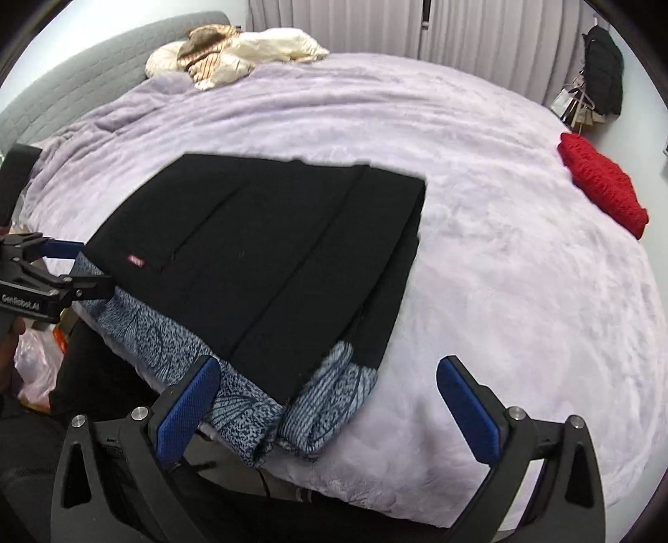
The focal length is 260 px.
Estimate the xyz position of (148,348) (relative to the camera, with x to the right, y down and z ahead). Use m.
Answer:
(-0.105, 0.038, 0.121)

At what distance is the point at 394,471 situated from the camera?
0.115 metres

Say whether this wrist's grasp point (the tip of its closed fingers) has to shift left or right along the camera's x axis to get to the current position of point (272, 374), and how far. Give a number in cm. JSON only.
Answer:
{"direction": "left", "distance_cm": 2.6}

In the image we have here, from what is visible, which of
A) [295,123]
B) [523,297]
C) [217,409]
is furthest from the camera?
[295,123]

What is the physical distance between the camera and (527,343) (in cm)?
14.6

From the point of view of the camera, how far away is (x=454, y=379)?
0.291ft

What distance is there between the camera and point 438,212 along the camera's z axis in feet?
0.730

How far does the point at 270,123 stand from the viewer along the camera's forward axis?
0.367 meters

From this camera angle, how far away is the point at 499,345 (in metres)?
0.148

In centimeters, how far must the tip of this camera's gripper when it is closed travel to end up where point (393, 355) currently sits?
4.8

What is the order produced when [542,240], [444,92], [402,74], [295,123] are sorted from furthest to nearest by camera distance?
[402,74], [444,92], [295,123], [542,240]

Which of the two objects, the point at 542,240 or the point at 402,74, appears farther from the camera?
the point at 402,74

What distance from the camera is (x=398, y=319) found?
16.6cm

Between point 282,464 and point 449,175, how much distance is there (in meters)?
0.321

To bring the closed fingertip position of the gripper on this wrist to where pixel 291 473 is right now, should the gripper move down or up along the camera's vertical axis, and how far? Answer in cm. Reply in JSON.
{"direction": "down", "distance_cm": 7.2}

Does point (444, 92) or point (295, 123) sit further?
point (444, 92)

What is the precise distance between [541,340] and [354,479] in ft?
0.553

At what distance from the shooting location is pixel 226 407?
10.2cm

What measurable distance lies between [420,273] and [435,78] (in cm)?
92.0

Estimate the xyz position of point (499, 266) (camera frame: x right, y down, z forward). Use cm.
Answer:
(15.1, -1.7, 18.7)

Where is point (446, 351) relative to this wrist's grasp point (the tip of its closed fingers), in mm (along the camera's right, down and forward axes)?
(78, 7, 22)

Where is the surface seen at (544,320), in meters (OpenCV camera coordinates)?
(0.178, 0.029, 0.153)

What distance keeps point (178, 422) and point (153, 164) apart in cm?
43.2

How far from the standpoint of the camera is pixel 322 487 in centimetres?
11.5

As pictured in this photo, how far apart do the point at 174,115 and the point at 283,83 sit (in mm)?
299

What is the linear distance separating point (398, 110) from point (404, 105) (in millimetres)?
58

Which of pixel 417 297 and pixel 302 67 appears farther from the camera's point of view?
pixel 302 67
